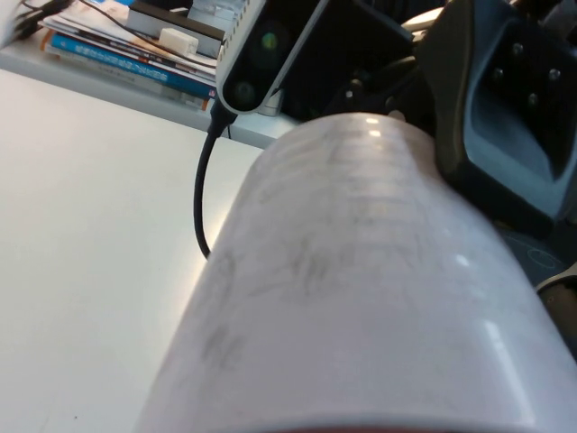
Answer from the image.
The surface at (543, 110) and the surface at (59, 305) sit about 18 inches from each other.
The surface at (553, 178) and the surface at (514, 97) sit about 1 inch from each other.
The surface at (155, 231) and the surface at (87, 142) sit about 9 inches from each other.
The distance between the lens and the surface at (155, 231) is 26 inches.
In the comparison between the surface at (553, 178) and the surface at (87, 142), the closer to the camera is the surface at (553, 178).
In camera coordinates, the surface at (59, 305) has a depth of 20 inches.
